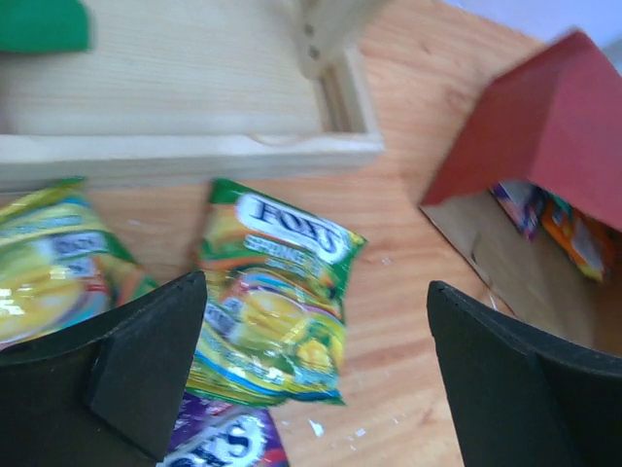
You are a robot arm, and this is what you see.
<question>Give me the depth of the yellow-green packet near [277, 292]. Give it in centimeters.</question>
<answer>27.1cm</answer>
<question>Say the depth of the purplish packet near [515, 199]. Give it in centimeters.</question>
<answer>45.5cm</answer>
<question>Which is at less depth: the spot at pixel [150, 261] or the spot at pixel [18, 360]?</question>
<answer>the spot at pixel [18, 360]</answer>
<question>How far off is the orange packet near [573, 233] from whoever took this picture (centimeters)?</question>
<answer>49.9cm</answer>
<question>depth check: the spot at pixel [86, 286] vs the spot at pixel [421, 450], which is farther</question>
<answer>the spot at pixel [421, 450]</answer>
<question>Need depth of the spot at pixel [414, 397] from the camera. Give it in centimeters.</question>
<answer>34.8cm</answer>
<question>What distance is there between the yellow-green packet near [277, 292] and the purplish packet near [515, 199] (centimeters)?</question>
<answer>33.6cm</answer>
<question>Find the real distance, not the image one, between the spot at pixel [18, 360] and the orange packet near [573, 233]. Give it in centimeters.</question>
<answer>58.7cm</answer>
